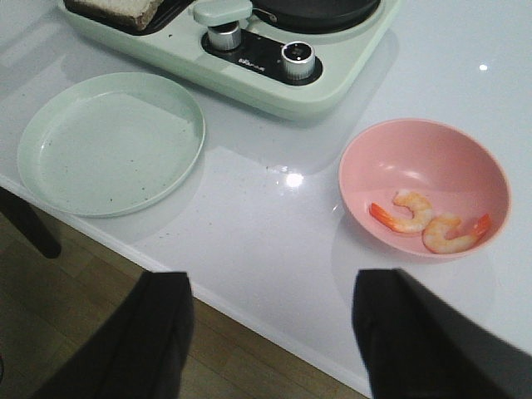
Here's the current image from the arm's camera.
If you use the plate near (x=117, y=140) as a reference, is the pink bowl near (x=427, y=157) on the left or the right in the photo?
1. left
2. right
2

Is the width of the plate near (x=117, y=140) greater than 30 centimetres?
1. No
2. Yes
1

